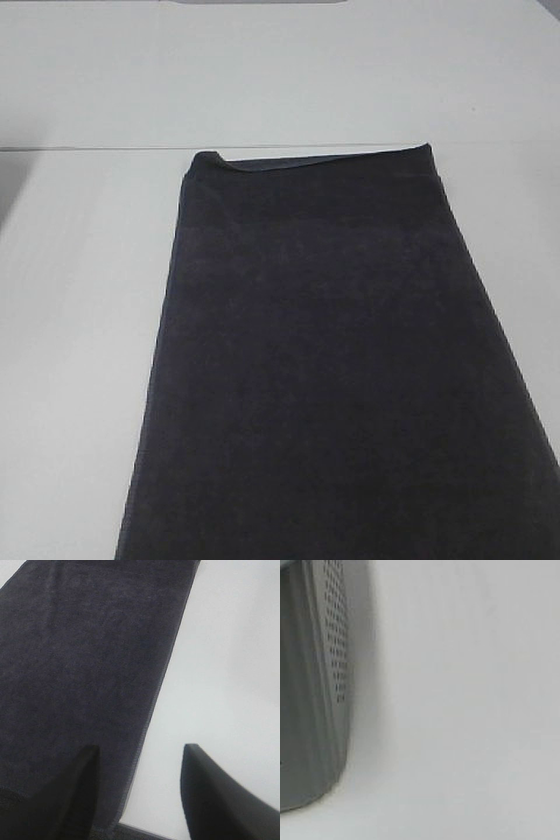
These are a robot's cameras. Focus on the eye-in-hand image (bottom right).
Q: Roughly how far is the surface at (470, 562) from the surface at (399, 797) in the actual scene? A rough figure will do.
A: It comes to 10 in.
Q: How distant is the surface at (476, 770) from the surface at (422, 698)? A rough figure will do.
A: That's roughly 3 in.
Q: depth of the surface at (422, 698)
A rough figure will do.
A: The depth is 20 in.
Q: Is it the case that the surface at (470, 562) is closer to the camera than the surface at (557, 714)? Answer yes or no.
A: No.
Q: Say whether the surface at (355, 579) is located less than 40 in from the camera that shot this. Answer yes or no.
A: Yes.
Q: From where this photo was taken, how far away is the surface at (399, 797)? A rough figure will do.
A: 17 in from the camera.
Q: The surface at (476, 770) — depth? A rough figure will do.
A: The depth is 18 in.
Q: Please report the distance between the lens and the surface at (519, 594). A rough figure will do.
A: 23 in from the camera.
